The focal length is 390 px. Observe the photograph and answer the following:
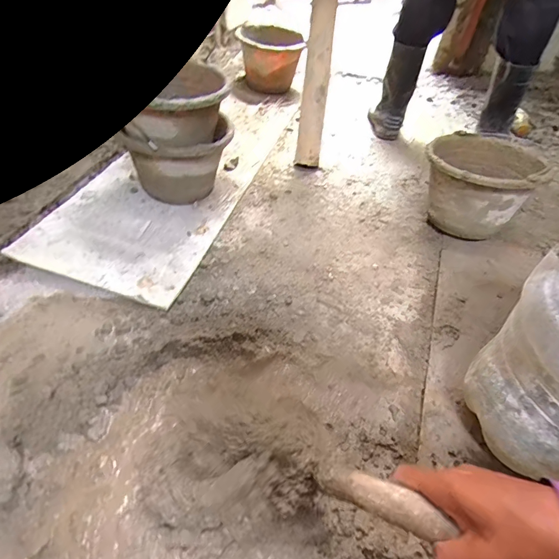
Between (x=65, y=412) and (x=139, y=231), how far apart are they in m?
0.405

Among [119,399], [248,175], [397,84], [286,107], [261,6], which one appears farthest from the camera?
[261,6]

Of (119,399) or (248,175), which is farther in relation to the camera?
(248,175)

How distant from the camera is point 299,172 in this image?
1.021m

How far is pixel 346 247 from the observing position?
2.743ft

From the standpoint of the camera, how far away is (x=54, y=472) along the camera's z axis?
0.446m

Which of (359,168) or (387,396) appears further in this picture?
(359,168)

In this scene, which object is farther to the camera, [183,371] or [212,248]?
[212,248]

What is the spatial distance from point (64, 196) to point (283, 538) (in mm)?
757

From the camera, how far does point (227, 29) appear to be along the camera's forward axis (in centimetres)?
145.8

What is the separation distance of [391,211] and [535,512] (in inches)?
28.68

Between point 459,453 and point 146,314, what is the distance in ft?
1.722

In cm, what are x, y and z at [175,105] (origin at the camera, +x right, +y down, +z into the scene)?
(-17.8, -29.7, 67.2)

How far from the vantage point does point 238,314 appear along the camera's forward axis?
0.677 meters

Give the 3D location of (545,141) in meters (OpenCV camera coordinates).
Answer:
(0.823, -0.427, 1.214)

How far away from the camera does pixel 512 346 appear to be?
46.2 cm

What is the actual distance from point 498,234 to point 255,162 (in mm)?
594

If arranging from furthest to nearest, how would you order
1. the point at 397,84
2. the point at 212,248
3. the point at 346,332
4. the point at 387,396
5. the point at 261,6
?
the point at 261,6 > the point at 397,84 > the point at 212,248 > the point at 346,332 > the point at 387,396

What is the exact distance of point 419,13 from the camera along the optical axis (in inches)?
39.45

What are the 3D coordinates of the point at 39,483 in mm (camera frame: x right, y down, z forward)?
(-271, 230, 443)

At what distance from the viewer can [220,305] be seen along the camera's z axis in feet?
2.316

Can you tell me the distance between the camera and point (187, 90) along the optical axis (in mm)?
867

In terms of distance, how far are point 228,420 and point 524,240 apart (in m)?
0.762
